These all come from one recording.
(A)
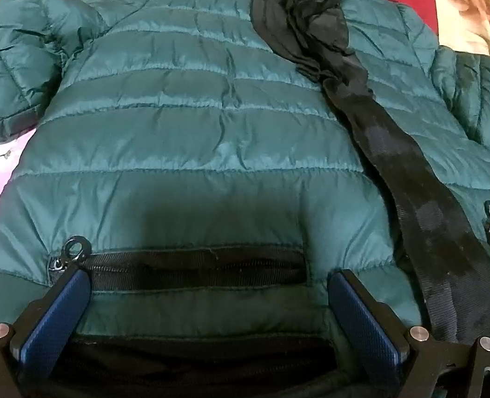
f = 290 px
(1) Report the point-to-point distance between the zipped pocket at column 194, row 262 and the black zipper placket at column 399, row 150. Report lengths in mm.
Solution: 146
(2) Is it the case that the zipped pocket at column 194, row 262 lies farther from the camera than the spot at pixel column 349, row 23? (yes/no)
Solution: No
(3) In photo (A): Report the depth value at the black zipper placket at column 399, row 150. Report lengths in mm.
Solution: 167
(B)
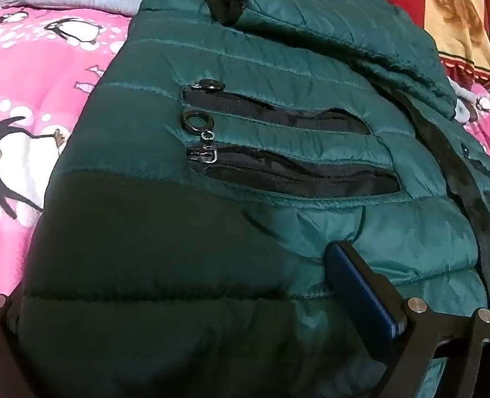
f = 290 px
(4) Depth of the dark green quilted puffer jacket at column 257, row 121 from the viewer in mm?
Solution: 134
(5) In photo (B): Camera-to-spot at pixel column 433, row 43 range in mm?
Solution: 361
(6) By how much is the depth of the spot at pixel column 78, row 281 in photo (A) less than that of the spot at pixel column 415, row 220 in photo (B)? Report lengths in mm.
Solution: 35
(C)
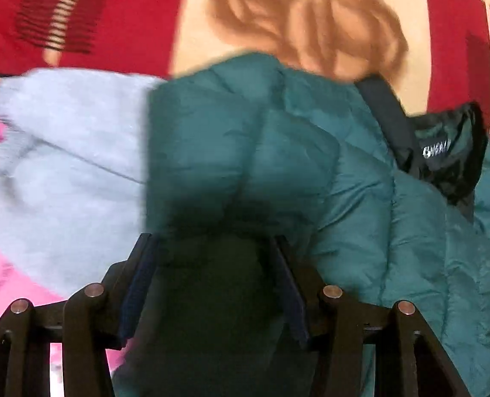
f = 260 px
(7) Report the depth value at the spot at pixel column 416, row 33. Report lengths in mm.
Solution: 197
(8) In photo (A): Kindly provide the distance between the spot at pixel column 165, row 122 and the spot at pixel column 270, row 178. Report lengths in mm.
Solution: 63
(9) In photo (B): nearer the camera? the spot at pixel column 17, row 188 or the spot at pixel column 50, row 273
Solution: spot at pixel column 50, row 273
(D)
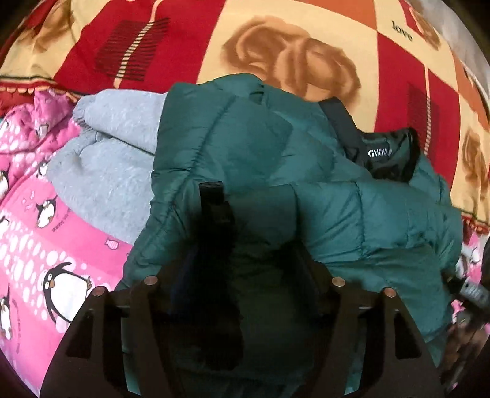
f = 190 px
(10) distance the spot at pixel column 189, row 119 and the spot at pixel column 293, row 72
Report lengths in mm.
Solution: 184
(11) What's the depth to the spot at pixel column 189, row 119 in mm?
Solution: 120
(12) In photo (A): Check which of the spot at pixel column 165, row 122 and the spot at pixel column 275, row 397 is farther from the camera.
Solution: spot at pixel column 165, row 122
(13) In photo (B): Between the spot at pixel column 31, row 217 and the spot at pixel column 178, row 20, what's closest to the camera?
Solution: spot at pixel column 31, row 217
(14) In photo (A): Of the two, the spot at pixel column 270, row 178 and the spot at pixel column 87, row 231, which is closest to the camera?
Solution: spot at pixel column 87, row 231
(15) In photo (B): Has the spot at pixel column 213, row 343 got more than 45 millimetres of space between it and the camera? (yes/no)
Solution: Yes
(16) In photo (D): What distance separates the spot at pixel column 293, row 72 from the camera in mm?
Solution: 210
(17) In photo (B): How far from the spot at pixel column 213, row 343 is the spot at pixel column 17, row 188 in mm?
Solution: 98
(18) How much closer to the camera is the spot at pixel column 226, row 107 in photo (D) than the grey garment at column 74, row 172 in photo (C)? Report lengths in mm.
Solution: 44
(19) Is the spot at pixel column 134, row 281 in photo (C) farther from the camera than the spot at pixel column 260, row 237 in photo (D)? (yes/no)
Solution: No
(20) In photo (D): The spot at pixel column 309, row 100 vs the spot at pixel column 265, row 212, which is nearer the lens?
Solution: spot at pixel column 265, row 212
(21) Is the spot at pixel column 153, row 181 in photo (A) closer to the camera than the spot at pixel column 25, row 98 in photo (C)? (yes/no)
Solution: Yes
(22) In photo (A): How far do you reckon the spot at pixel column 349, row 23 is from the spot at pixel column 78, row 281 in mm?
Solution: 364
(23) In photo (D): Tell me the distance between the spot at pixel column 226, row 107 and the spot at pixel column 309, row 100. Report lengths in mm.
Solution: 157
